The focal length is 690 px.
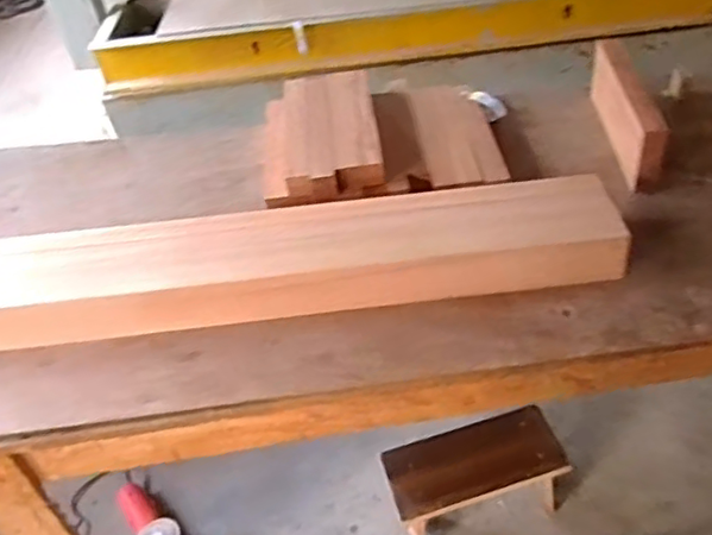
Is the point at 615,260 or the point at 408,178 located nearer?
the point at 615,260

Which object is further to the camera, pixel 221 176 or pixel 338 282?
pixel 221 176

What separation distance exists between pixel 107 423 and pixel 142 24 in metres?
2.05

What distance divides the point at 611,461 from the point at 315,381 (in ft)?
2.96

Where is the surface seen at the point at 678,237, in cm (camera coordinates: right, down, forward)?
(55.4, -5.2, 113.8)

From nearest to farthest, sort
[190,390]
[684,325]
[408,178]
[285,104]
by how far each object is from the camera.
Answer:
[684,325]
[190,390]
[408,178]
[285,104]

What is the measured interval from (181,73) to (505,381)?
1913 millimetres

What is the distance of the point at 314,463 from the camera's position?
1724 millimetres

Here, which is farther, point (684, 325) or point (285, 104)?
point (285, 104)

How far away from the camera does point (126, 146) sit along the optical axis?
58.69 inches

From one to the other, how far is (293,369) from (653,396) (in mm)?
993

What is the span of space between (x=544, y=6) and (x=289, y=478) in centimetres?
169.3

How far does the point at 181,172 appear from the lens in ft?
4.98

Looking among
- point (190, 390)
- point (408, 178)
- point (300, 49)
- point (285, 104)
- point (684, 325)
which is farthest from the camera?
point (300, 49)

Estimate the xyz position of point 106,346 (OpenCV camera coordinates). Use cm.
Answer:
(-38.3, 12.3, 110.1)

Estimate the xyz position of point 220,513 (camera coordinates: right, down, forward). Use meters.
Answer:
(-0.316, 0.582, 1.654)

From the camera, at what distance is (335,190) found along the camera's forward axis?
1242 mm

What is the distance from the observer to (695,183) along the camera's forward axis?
1141 mm

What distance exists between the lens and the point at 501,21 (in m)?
2.32

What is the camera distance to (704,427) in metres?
1.54

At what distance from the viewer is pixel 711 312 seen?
0.98 meters

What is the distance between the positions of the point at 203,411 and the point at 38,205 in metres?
0.68

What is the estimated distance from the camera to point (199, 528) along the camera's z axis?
1.64 metres
